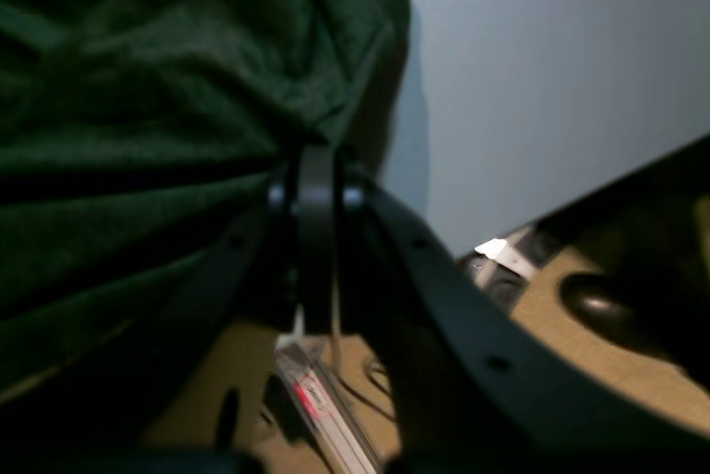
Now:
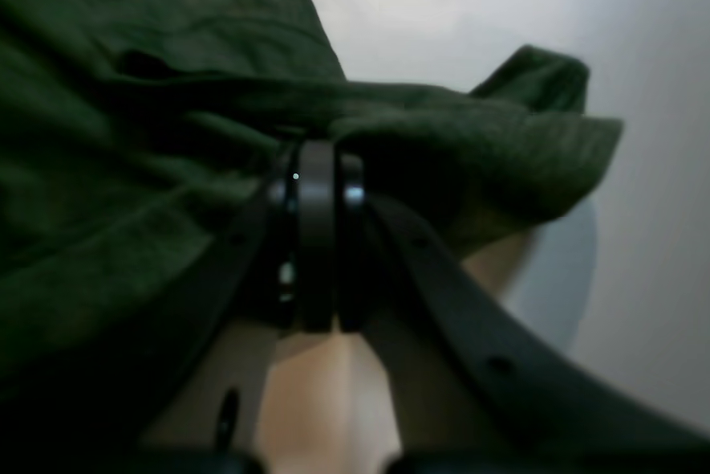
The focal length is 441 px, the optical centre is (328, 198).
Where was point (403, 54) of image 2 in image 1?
out of view
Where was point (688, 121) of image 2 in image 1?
out of view
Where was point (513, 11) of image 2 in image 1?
out of view
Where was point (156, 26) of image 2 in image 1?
out of view
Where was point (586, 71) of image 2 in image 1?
out of view
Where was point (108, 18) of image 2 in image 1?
out of view
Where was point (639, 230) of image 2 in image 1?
out of view
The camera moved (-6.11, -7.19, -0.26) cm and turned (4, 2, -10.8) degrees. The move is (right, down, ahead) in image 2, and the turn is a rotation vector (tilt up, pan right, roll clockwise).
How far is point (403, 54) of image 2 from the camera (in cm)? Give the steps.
Match in image 1: out of view, so can't triangulate
Depth by eye ≈ 17.1 cm
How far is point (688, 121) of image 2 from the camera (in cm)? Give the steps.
Match in image 1: out of view, so can't triangulate
Depth by eye ≈ 15.2 cm
